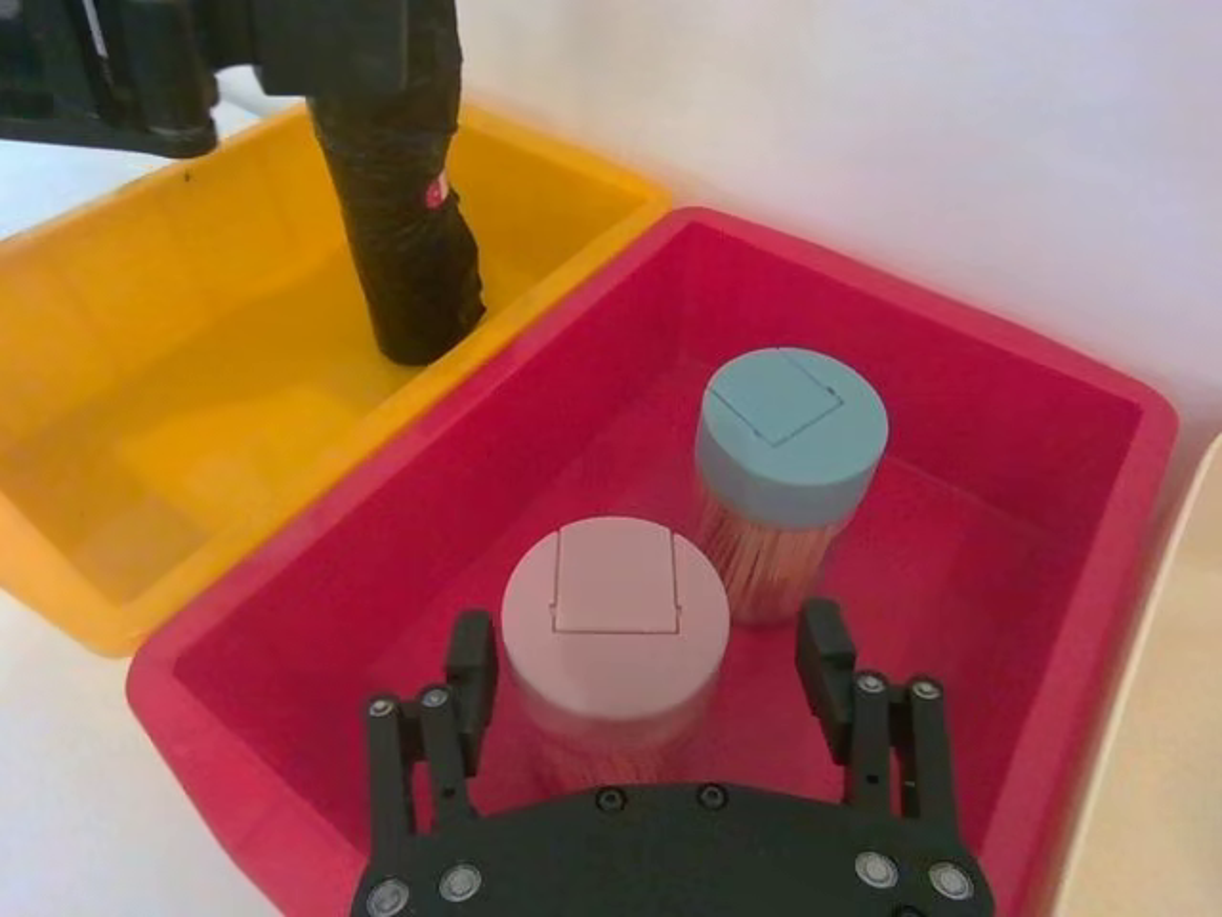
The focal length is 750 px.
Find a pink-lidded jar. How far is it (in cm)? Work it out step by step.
Position in the image: (613, 610)
Edge pixels: (511, 662), (726, 639)
Size in pixels = sqrt((726 - 511)^2 + (662 - 639)^2) = 216 px
Physical size: about 4.5 cm
Depth = focal length * physical size / size in pixels = 750 * 4.5 / 216 = 15.6 cm
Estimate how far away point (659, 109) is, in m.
0.321
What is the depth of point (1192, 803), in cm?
22.3
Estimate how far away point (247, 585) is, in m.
0.182
